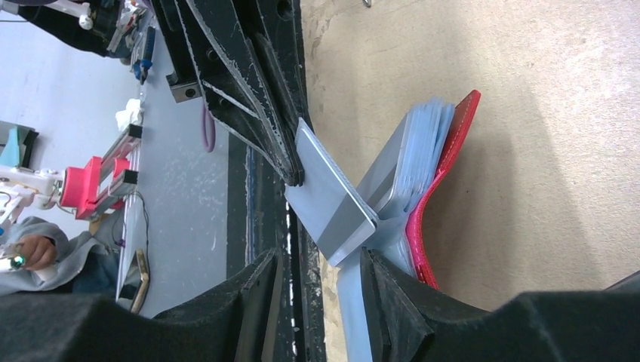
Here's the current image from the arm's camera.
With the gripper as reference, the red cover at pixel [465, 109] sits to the right.
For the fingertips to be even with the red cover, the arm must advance 0.051 meters.
